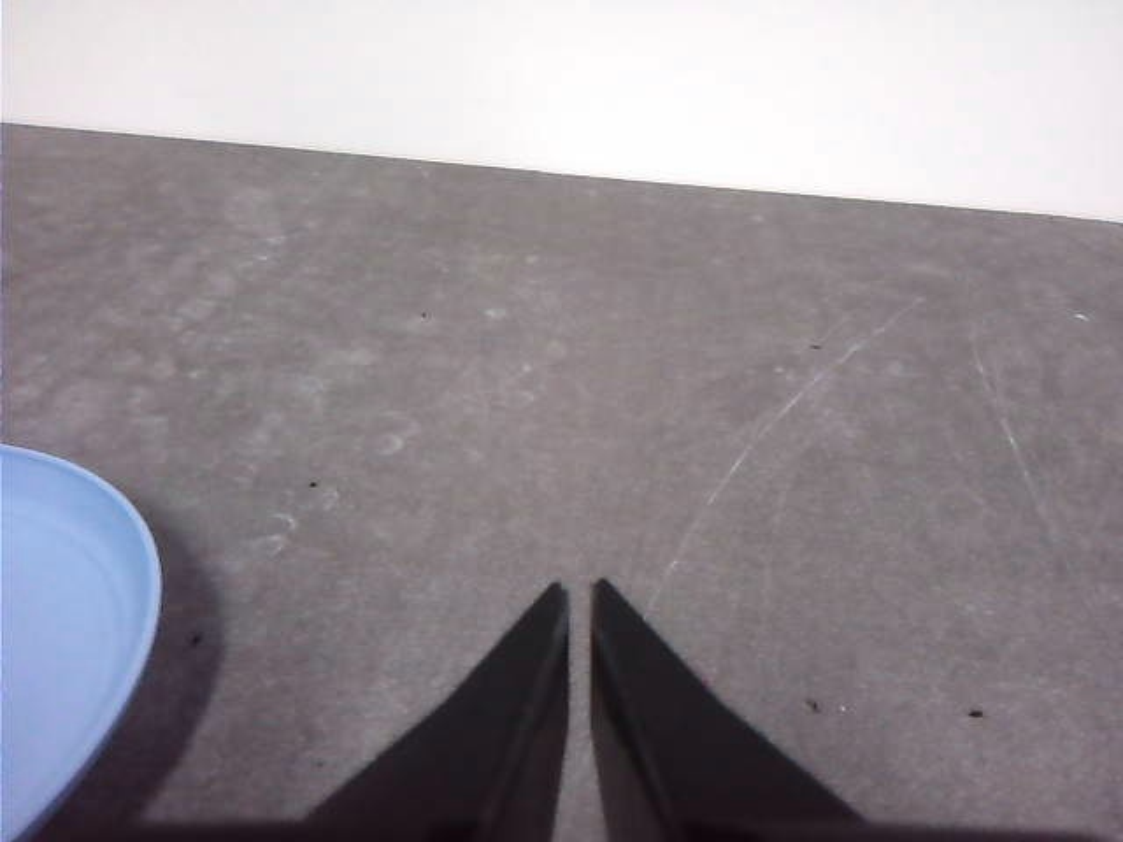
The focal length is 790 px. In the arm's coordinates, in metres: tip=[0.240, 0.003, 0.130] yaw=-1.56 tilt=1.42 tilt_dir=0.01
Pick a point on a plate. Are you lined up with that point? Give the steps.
Plate: pixel (62, 625)
Spot straight below the gripper: below the picture
Offset right in the picture ≈ -0.158 m
Offset up in the picture ≈ 0.091 m
Picture right, in the arm's axes = (cos(yaw), sin(yaw)) = (cos(-1.56), sin(-1.56)) = (0.011, -1.000)
Picture up, in the arm's axes = (-sin(yaw), cos(yaw)) = (1.000, 0.011)
Move = offset right * picture right + offset up * picture up = -0.158 * (0.011, -1.000) + 0.091 * (1.000, 0.011) = (0.089, 0.159) m
Goal = tip + move = (0.240, 0.003) + (0.089, 0.159) = (0.329, 0.162) m
Distance to move = sqrt(0.089^2 + 0.159^2) = 0.182 m
Lined up (within 0.02 m)? 0.182 >= 0.02, so no
